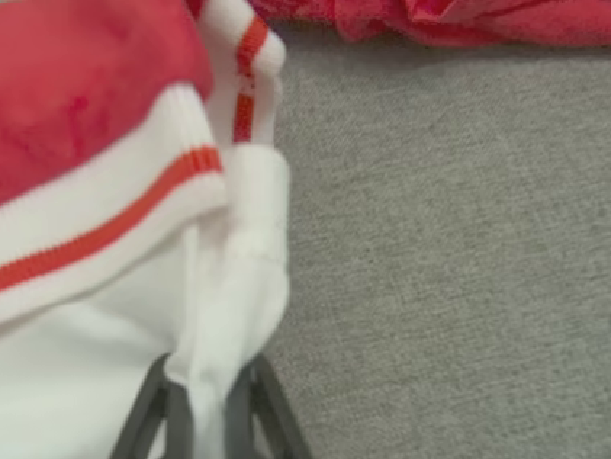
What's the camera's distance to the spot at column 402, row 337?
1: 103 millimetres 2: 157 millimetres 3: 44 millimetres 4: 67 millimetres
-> 2
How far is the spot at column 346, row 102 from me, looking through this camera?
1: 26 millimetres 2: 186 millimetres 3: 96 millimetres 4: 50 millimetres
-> 2
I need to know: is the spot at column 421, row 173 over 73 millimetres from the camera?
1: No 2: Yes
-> 2
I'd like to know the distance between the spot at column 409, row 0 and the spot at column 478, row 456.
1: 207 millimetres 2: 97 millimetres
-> 2
